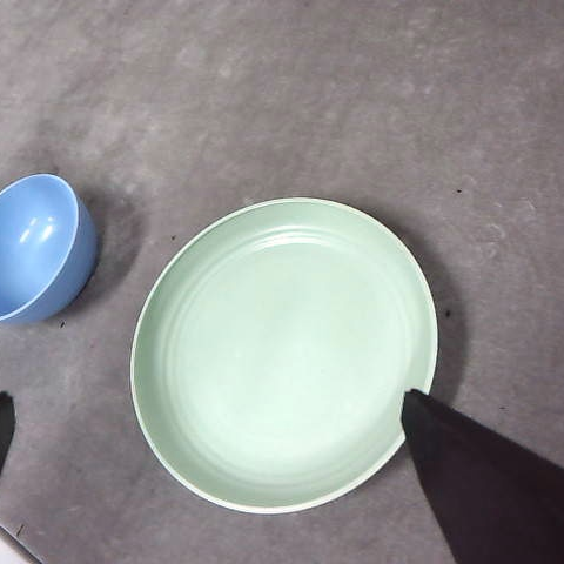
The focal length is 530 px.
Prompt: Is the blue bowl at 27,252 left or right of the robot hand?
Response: Left, as far as I can tell.

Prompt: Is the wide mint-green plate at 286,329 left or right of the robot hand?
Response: Right, as far as I can tell.

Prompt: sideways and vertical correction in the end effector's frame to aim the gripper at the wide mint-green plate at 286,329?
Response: Move the gripper 5.1 cm right and 8.5 cm down.

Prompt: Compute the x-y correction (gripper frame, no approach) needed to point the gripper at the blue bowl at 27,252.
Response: Aligning the claw with the blue bowl at 27,252 in the gripper's own frame takes 17.0 cm left and 8.4 cm down.

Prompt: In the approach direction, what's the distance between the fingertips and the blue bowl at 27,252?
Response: Estimated 37.1 cm.

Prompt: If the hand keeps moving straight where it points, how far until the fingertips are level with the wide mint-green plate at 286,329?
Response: 21.0 cm forward.

